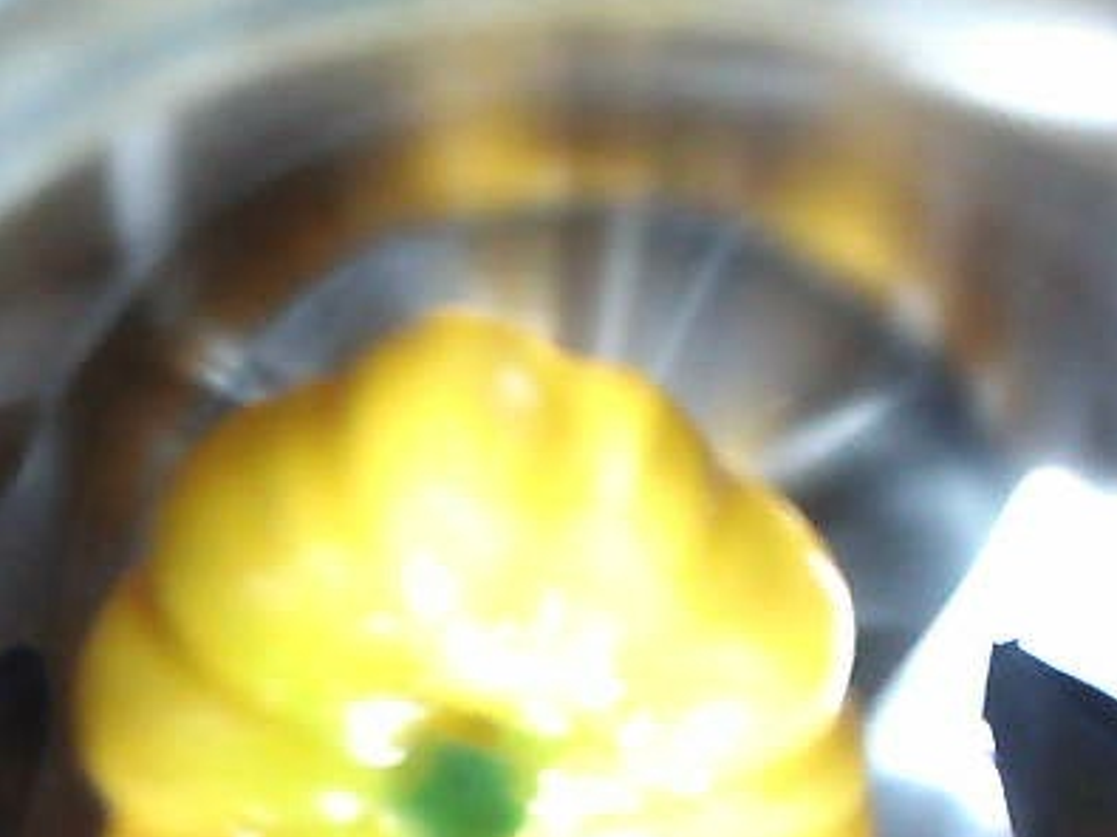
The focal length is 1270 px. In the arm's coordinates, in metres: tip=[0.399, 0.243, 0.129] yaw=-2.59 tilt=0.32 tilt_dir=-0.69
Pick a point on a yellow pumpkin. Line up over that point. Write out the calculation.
Yellow pumpkin: at (479, 812)
Going straight down, the gripper lands at: (525, 687)
Gap right in the image ~ -0.002 m
Gap up in the image ~ -0.008 m
Image right, in the arm's axes = (cos(yaw), sin(yaw)) = (cos(-2.59), sin(-2.59)) = (-0.852, -0.524)
Image up, in the arm's axes = (-sin(yaw), cos(yaw)) = (0.524, -0.852)
Move = gap right * image right + gap up * image up = -0.002 * (-0.852, -0.524) + (-0.008) * (0.524, -0.852) = (-0.002, 0.008) m
Target = tip + move = (0.399, 0.243) + (-0.002, 0.008) = (0.397, 0.251) m
Distance to move = sqrt((-0.002)**2 + 0.008**2) = 0.008 m
Lined up to begin with (within 0.02 m)? 0.008 < 0.02, so yes
